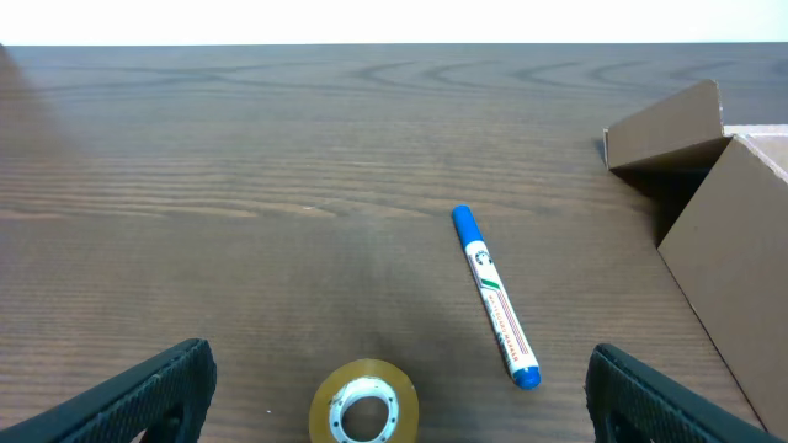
- Say how far the tool tip is from the box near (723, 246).
(A) 24 centimetres (B) 41 centimetres
- (A) 24 centimetres
- Give the horizontal offset in the image from the fingertips to the marker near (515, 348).
(A) left by 7 centimetres (B) right by 7 centimetres
- (B) right by 7 centimetres
- How far are the fingers' ends from the tape roll?
(A) 13 centimetres (B) 27 centimetres
- (A) 13 centimetres
- How far must you still advance to be level with the marker?
(A) 10 centimetres (B) 7 centimetres
- (A) 10 centimetres
